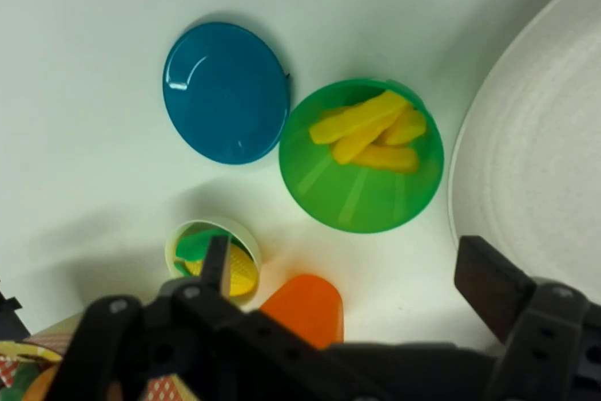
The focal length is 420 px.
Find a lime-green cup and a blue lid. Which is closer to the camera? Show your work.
Lime-green cup: pixel (361, 195), depth ≈ 22.8 cm
Blue lid: pixel (226, 92), depth ≈ 28.3 cm
Comparison: 22.8 < 28.3
Closer to the camera: lime-green cup
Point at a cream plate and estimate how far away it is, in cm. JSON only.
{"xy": [566, 160], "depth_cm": 22.6}
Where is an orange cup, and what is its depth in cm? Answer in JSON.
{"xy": [312, 309], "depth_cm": 28.1}
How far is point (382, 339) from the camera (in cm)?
33.4
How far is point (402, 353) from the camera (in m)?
0.09
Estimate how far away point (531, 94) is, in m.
0.22
